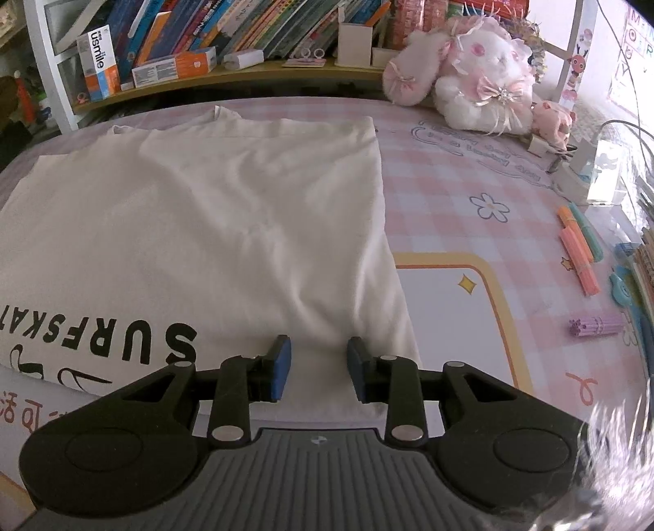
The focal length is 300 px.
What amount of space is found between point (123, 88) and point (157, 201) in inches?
14.93

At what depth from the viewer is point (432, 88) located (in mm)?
340

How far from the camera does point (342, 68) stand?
0.388 metres

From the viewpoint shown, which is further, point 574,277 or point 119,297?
point 574,277

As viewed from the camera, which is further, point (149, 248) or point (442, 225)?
point (442, 225)

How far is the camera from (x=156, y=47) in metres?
0.380

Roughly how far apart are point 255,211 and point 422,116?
0.296 meters

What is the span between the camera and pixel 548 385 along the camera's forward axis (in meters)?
0.147

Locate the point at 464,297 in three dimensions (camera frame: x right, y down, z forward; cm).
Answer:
(10.1, 1.8, 19.0)

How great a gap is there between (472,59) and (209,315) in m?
0.407

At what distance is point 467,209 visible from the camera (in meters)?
0.246

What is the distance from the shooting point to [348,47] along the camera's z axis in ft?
1.200

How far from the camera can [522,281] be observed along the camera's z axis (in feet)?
0.651

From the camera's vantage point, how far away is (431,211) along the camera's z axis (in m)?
0.242

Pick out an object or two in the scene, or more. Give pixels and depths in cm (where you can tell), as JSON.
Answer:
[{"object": "pink checked desk mat", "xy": [469, 228], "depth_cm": 23.1}, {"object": "pink plush rabbit", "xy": [482, 85], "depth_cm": 29.2}, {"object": "bookshelf", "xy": [286, 71], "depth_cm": 38.6}, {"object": "cream T-shirt", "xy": [212, 228], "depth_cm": 20.6}, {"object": "white charger", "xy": [593, 167]}]

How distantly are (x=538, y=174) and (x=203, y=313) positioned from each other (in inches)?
15.67

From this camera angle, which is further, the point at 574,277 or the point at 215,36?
the point at 215,36

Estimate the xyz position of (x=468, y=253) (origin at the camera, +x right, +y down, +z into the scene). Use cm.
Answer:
(11.7, -1.4, 21.4)
